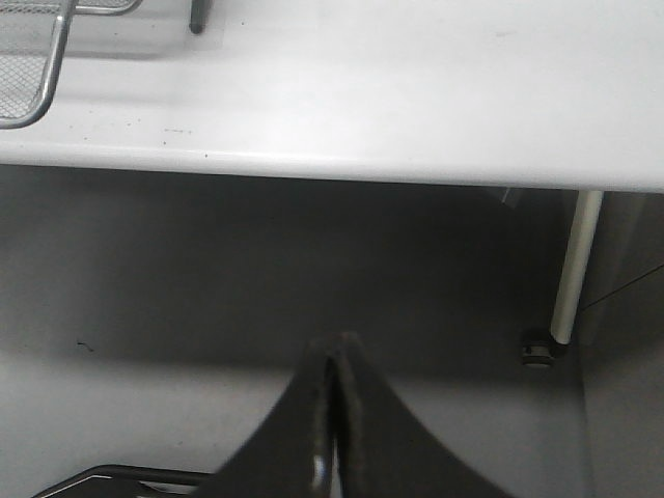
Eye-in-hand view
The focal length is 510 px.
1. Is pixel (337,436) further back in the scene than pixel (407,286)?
no
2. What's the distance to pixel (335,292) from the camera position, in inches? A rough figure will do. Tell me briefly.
Somewhere near 42 inches.
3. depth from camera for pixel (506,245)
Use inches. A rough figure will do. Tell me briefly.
About 42 inches.
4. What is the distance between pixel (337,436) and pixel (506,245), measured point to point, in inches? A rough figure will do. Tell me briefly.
Close to 41 inches.
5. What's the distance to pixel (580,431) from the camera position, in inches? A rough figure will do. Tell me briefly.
Roughly 38 inches from the viewpoint.
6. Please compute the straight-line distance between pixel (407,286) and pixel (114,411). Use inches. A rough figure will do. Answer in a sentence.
They're about 25 inches apart.
